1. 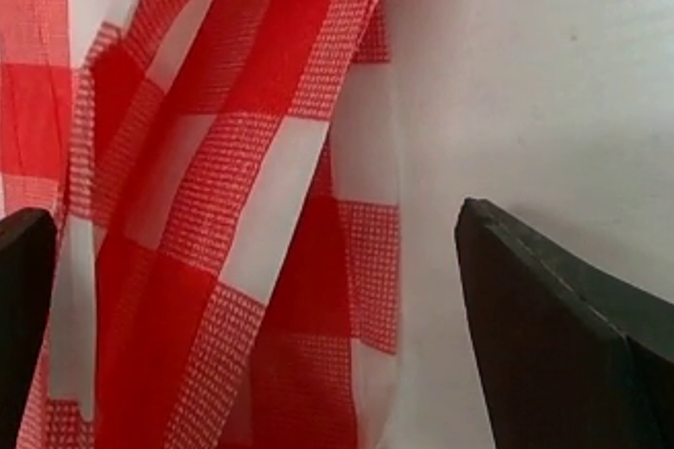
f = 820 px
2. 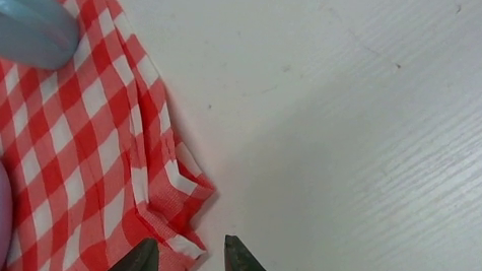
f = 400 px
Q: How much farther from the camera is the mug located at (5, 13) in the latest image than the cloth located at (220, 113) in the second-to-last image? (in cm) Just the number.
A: 15.4
